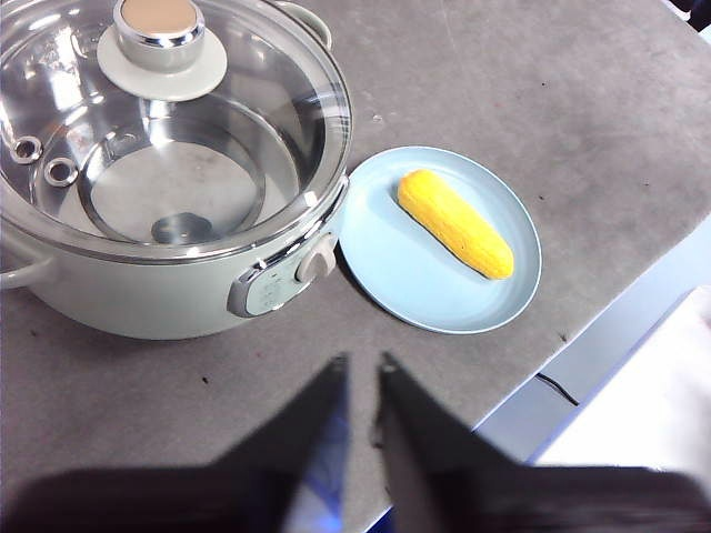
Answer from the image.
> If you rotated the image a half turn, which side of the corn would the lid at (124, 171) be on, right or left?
right
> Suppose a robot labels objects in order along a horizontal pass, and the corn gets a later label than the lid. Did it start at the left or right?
left
